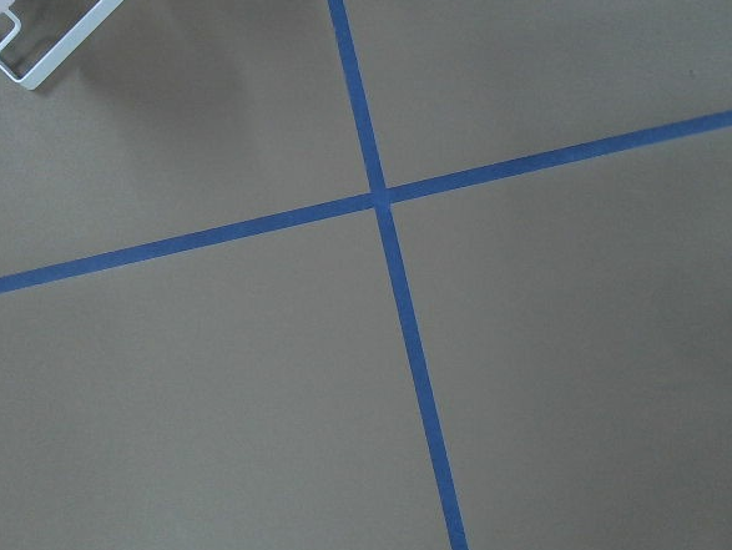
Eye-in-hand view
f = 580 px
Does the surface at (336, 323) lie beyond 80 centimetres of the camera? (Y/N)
N.
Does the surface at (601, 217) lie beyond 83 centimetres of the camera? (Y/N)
N.
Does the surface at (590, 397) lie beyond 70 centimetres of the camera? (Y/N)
N.
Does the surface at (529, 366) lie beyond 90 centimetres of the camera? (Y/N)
N.
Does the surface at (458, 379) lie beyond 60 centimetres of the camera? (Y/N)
N.
